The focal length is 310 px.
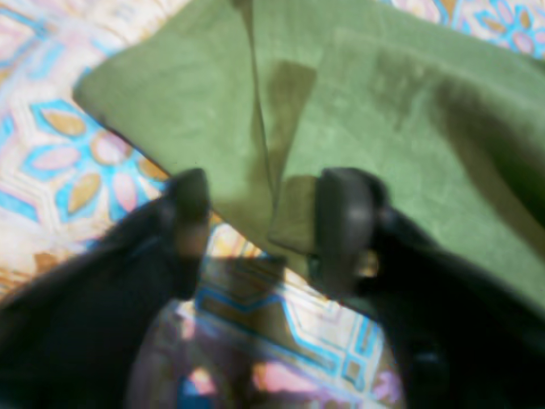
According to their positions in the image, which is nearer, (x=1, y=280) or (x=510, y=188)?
(x=1, y=280)

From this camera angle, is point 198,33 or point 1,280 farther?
point 198,33

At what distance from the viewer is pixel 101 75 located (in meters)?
0.127

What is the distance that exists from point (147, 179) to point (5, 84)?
0.073 m

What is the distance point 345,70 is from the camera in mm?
142

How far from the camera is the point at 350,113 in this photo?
142 mm

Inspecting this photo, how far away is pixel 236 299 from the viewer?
4.95 inches

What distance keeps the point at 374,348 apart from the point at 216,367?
0.066m

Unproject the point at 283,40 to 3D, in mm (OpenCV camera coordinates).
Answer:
(5, -79, 149)

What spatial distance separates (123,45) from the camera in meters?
0.144

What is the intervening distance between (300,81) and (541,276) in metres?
0.140

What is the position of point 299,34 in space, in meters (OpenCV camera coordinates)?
(0.013, -0.082, 0.150)

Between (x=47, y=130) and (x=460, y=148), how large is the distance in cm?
18.3

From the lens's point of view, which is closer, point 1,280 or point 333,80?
point 1,280

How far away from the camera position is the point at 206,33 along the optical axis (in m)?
0.146

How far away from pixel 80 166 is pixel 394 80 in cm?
14.1

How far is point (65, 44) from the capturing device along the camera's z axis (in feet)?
0.460

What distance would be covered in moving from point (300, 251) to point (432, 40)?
5.21 inches

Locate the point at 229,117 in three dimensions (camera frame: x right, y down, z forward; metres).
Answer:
(-0.020, -0.039, 0.139)

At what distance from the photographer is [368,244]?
0.271 feet

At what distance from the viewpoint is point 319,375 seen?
0.408 feet
